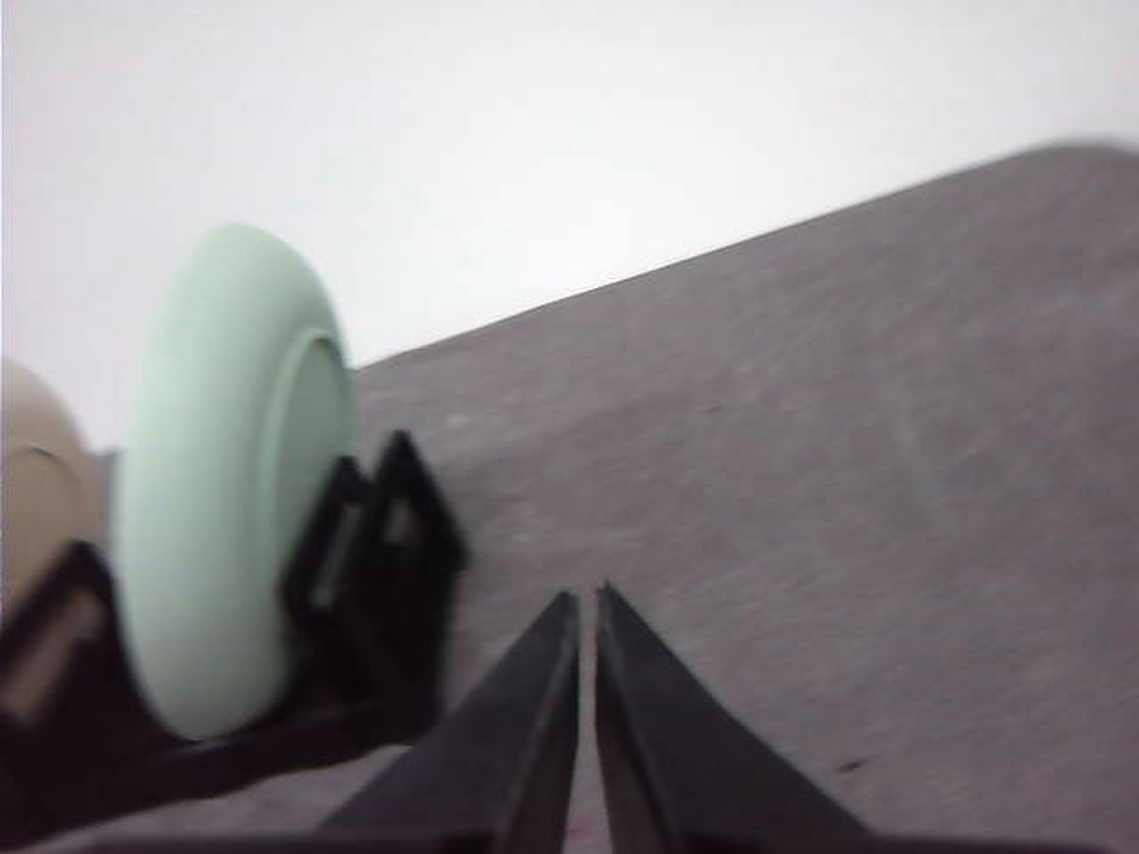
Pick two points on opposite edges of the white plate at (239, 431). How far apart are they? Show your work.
Physical size ≈ 17.3 cm
Edges: (166, 724), (286, 246)
Size in the image = √((286 − 166)² + (724 − 246)²) = 493 px
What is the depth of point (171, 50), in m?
0.628
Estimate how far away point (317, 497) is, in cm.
32.9
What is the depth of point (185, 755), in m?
0.317
